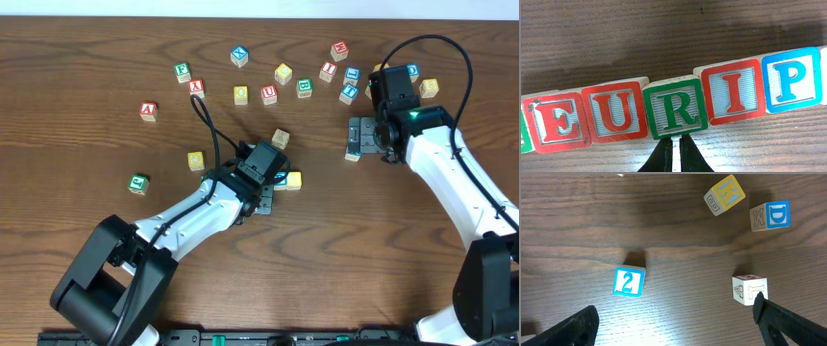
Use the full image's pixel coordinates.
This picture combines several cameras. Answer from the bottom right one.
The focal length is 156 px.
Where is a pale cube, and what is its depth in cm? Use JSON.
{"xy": [746, 288], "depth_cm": 17.9}
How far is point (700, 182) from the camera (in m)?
0.197
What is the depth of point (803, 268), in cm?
22.1
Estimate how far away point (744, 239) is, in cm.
20.8
